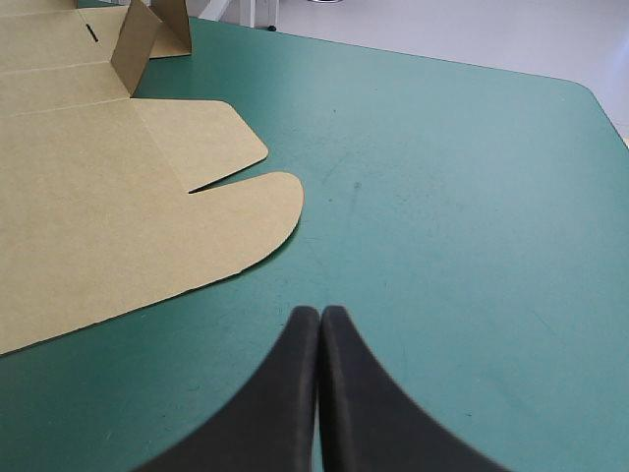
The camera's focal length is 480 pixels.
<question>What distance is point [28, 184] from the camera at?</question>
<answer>40.5 cm</answer>
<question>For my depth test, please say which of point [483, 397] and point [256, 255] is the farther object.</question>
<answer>point [256, 255]</answer>
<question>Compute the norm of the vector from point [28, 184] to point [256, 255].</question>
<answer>20.2 cm</answer>
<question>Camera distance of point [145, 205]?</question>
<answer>40.3 cm</answer>
